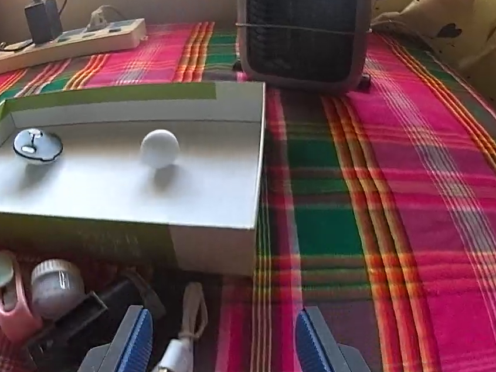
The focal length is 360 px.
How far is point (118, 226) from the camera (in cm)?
16.3
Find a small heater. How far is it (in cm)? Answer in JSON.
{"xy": [305, 19], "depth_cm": 26.0}
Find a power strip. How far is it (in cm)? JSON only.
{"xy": [71, 45], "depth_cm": 43.2}
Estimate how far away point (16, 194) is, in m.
0.234
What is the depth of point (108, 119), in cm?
28.7
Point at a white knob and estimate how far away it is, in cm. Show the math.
Position in the image: (160, 149)
Opposite edges: (156, 129), (162, 169)
Span in the image = sqrt((162 - 156)^2 + (169 - 129)^2) = 40 px
Real span: about 2.7 cm
Distance = focal length * real span / span in the image = 360 * 2.7 / 40 = 24.3 cm
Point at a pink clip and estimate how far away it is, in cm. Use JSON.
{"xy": [12, 300], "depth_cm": 15.6}
